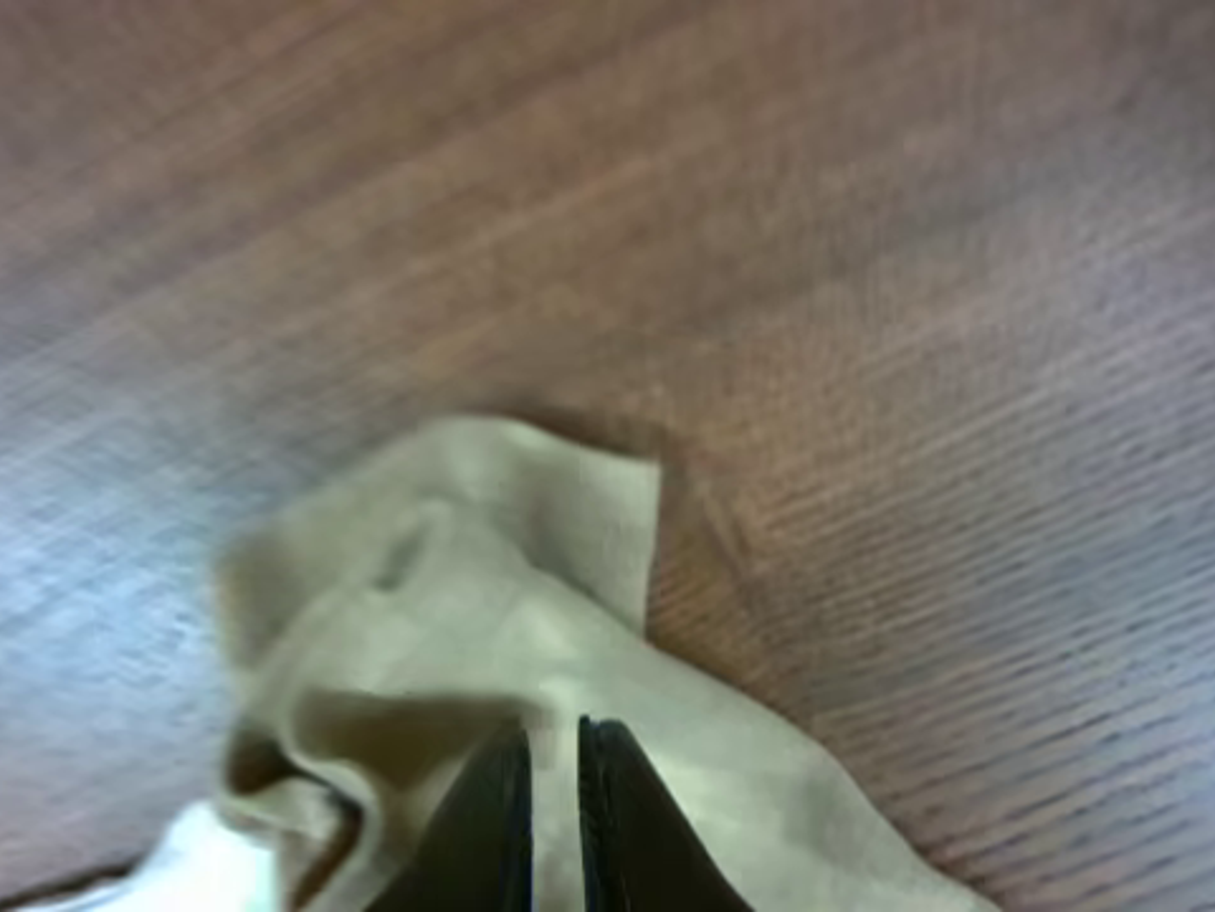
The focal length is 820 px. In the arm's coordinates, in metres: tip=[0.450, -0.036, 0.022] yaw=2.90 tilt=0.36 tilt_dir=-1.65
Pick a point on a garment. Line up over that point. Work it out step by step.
Garment: at (436, 594)
Where the gripper would land: (583, 670)
Error right in the image ≈ -0.022 m
Error up in the image ≈ 0.011 m
Image right, in the arm's axes = (cos(yaw), sin(yaw)) = (cos(2.90), sin(2.90)) = (-0.971, 0.239)
Image up, in the arm's axes = (-sin(yaw), cos(yaw)) = (-0.239, -0.971)
Move = error right × image right + error up × image up = -0.022 × (-0.971, 0.239) + 0.011 × (-0.239, -0.971) = (0.019, -0.016) m
Target = tip + move = (0.450, -0.036) + (0.019, -0.016) = (0.469, -0.052) m
Distance to move = √(0.019² + (-0.016)²) = 0.025 m
Lined up to begin with (within 0.02 m)? 0.025 ≥ 0.02, so no
